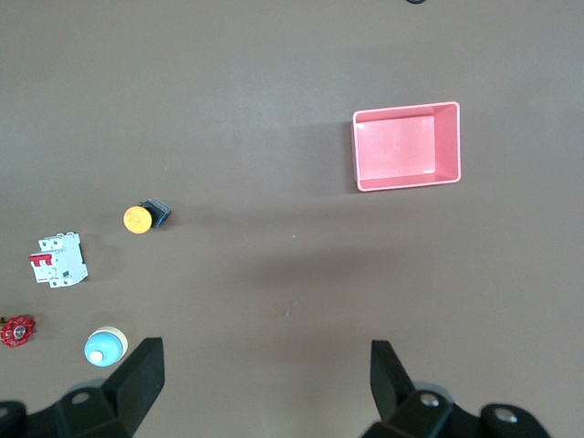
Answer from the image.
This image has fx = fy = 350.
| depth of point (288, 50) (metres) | 0.524 |
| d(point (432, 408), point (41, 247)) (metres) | 0.607 |
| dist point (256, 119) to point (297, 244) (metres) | 0.206 |
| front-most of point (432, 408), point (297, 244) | point (432, 408) |
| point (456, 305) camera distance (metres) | 0.597 |
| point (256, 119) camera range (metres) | 0.543 |
